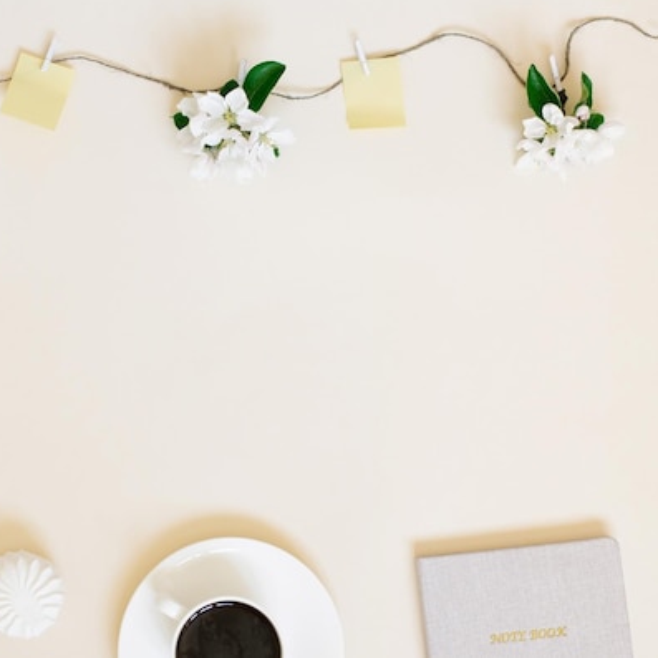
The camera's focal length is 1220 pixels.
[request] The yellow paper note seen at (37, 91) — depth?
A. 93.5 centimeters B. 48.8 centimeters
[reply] A
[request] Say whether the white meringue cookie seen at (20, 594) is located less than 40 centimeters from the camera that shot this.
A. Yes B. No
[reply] B
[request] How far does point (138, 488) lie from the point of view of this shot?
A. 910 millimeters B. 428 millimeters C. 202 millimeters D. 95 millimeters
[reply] A
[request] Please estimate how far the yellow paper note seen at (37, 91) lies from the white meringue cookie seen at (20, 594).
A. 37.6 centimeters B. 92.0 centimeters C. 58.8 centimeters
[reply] A
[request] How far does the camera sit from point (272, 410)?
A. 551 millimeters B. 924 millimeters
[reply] B
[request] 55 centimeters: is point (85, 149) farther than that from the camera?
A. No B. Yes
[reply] B
